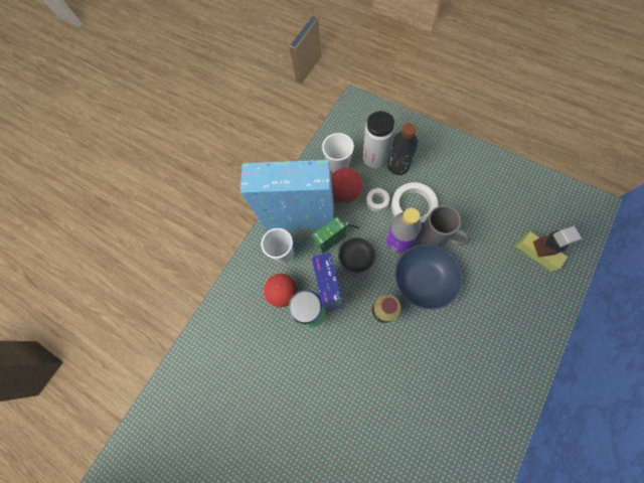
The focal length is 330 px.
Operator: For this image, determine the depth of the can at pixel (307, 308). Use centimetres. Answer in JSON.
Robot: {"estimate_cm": 63.8}
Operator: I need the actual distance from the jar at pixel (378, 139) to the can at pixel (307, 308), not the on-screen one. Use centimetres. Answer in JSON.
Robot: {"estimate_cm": 39.6}
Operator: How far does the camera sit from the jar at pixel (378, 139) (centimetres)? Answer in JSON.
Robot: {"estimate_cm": 73.0}
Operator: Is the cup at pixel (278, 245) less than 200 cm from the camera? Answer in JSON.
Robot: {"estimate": true}
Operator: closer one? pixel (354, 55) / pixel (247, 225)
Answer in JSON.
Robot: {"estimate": "pixel (247, 225)"}
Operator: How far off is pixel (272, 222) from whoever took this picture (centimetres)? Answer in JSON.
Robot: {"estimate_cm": 77.5}
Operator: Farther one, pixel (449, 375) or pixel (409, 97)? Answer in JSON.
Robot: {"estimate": "pixel (409, 97)"}
